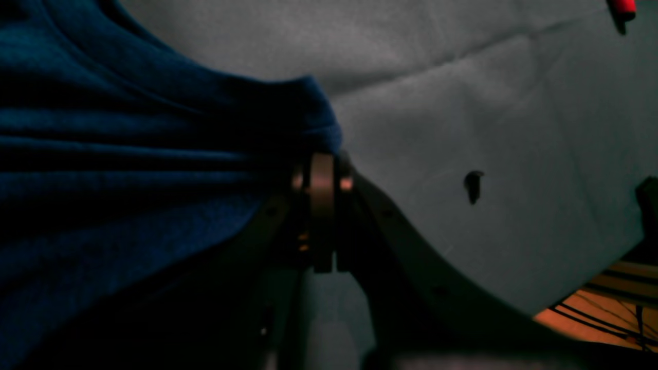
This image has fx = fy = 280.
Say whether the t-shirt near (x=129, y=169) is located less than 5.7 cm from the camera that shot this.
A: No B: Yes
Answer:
A
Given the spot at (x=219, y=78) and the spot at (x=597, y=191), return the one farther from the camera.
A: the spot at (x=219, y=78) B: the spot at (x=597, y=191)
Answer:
B
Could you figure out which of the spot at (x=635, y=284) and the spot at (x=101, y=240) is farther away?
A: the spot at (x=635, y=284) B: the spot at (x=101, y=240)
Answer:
A
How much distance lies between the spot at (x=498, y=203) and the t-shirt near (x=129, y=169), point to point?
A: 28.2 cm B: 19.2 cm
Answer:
B
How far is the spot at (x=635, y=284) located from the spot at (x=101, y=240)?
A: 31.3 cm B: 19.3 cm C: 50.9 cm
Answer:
C
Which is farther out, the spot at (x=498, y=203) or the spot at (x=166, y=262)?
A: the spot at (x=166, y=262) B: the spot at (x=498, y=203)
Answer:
B
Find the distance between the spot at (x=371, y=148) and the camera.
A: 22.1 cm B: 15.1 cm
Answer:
B
